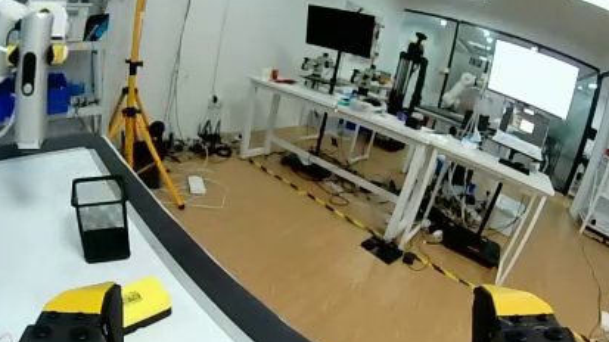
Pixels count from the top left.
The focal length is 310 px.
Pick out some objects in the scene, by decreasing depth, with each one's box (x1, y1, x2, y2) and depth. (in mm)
1. black monitor: [305, 4, 376, 57]; 2360 mm
2. white projection screen: [488, 40, 578, 119]; 1448 mm
3. black mesh pen holder: [71, 175, 130, 264]; 324 mm

